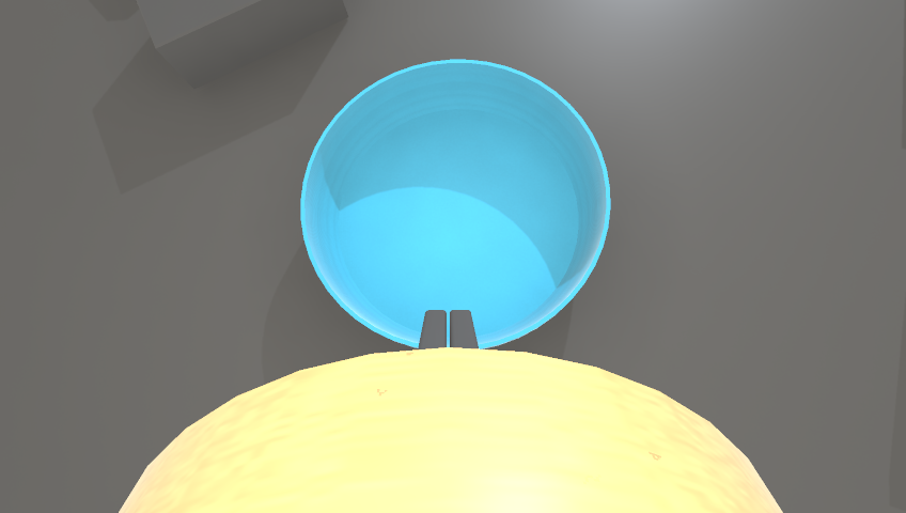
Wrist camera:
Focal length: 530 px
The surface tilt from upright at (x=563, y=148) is 21°.
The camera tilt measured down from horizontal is 75°.
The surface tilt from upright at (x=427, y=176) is 90°.
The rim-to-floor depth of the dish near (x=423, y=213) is 0.9in.
